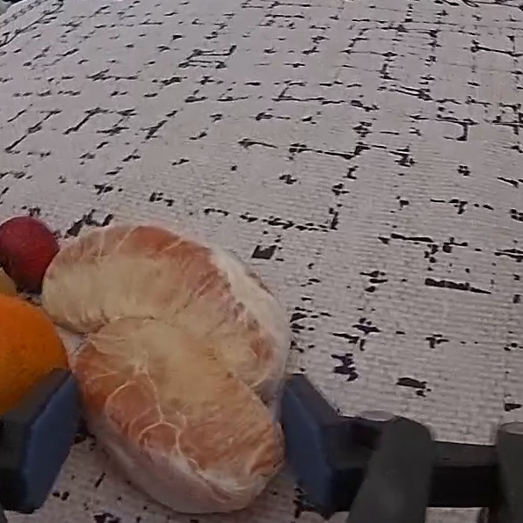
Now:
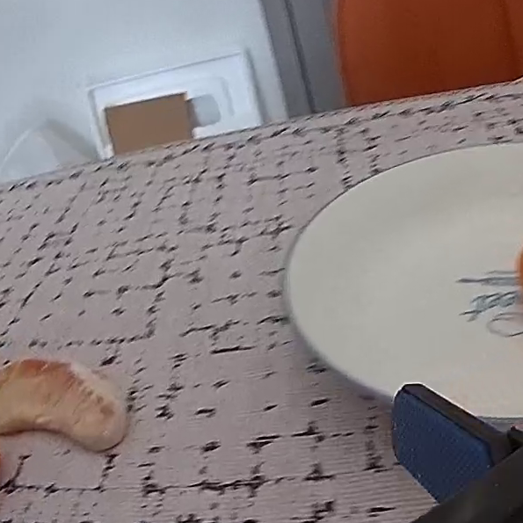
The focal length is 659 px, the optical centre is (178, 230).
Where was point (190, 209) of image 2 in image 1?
[393, 62]
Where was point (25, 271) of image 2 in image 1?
[157, 91]
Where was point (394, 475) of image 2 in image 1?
out of view
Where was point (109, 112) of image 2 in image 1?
out of view
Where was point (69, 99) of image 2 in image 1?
out of view
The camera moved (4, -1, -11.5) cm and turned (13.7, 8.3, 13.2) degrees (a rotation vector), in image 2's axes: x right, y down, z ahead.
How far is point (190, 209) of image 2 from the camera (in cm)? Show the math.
Same point in image 1: (393, 62)
Lens distortion: too large to triangulate
Depth by eye ≈ 45.1 cm
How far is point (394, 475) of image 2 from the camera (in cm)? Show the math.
Same point in image 1: out of view, so can't triangulate
Depth by eye ≈ 21.5 cm
